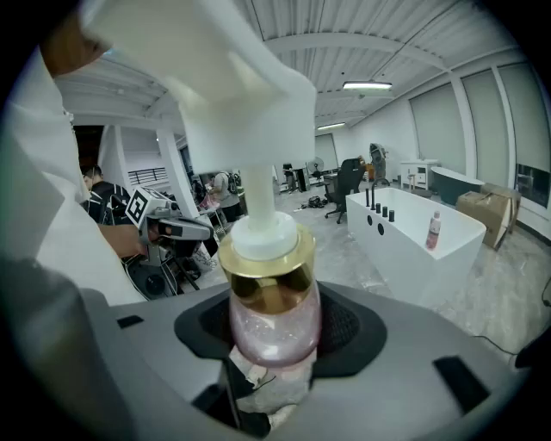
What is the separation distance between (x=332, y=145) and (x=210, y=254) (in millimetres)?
6505

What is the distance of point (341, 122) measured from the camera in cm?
444.8

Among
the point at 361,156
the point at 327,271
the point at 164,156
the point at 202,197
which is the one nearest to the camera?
the point at 327,271

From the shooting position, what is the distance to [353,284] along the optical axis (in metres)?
1.049

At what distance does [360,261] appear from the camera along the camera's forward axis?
126.9 centimetres

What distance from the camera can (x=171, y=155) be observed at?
1.785 metres

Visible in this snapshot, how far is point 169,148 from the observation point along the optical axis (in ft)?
5.654

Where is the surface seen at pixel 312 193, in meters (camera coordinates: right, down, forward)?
(1.308, -1.026, 4.822)

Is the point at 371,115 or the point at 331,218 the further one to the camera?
the point at 371,115

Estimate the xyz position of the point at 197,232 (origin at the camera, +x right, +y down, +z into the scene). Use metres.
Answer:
(-0.150, 0.022, 0.221)

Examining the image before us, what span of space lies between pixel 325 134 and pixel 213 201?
5.700m

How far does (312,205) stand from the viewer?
336.3 cm

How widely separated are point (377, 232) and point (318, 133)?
6.042m

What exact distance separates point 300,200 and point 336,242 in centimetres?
280.7

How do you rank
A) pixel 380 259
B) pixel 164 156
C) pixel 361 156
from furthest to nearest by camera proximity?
pixel 361 156 → pixel 164 156 → pixel 380 259

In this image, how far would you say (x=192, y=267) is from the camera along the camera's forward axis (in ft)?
5.846

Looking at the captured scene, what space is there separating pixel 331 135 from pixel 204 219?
6.345m

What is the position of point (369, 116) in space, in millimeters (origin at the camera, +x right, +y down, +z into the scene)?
(3574, -4029, 3622)

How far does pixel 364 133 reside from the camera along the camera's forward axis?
172.08 inches

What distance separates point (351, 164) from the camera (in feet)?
5.319

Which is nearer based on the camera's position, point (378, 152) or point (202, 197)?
point (378, 152)

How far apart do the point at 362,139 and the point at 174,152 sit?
6.804 m

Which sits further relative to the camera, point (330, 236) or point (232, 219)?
point (232, 219)
